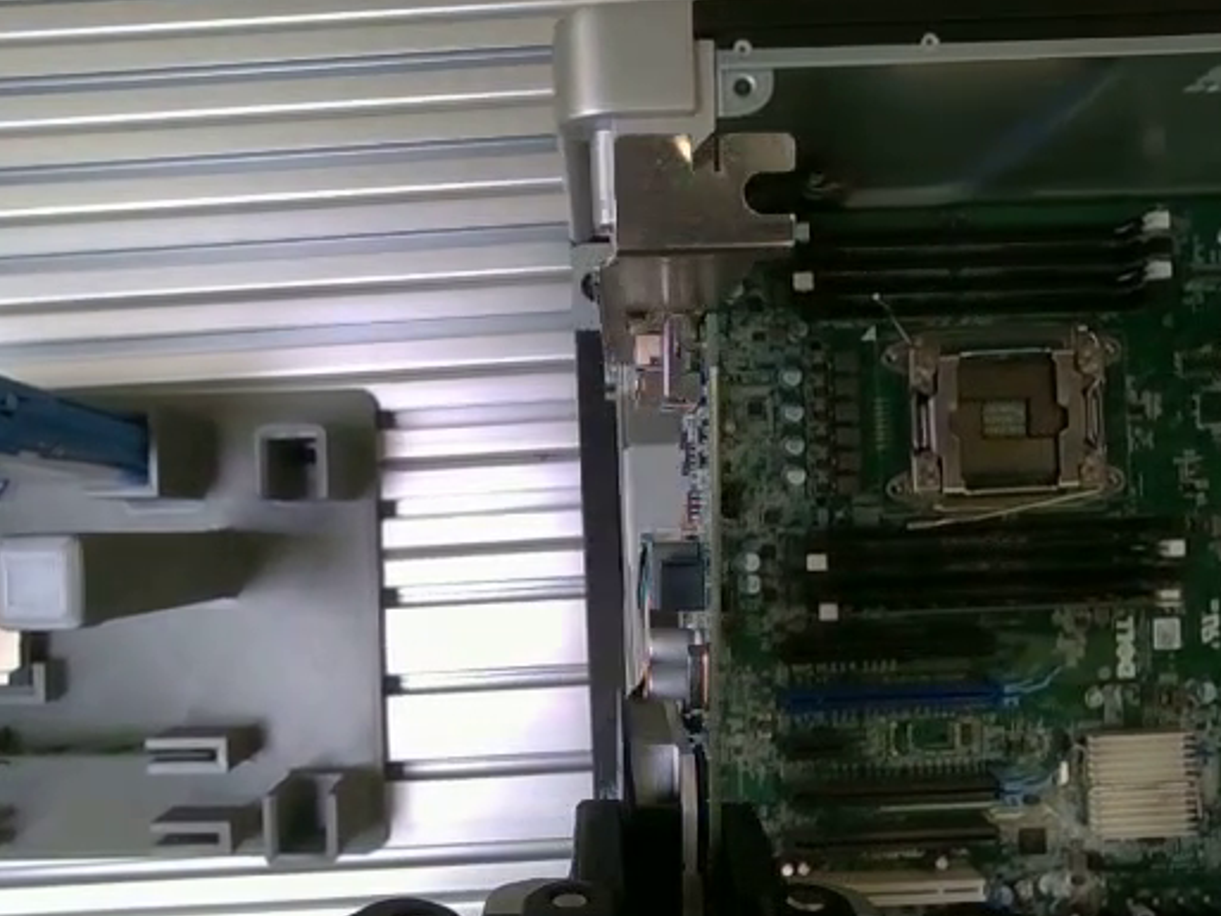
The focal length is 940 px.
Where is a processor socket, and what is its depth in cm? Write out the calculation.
Position in the image: (1010, 424)
Edges: (912, 421), (1102, 414)
Span in the image = √((1102 - 912)² + (421 - 414)²) = 190 px
Real span ≈ 8.1 cm
Depth = focal length × real span / span in the image = 940 × 8.1 / 190 = 40.1 cm
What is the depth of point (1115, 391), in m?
0.398
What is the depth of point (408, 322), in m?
0.418
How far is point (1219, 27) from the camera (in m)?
0.248
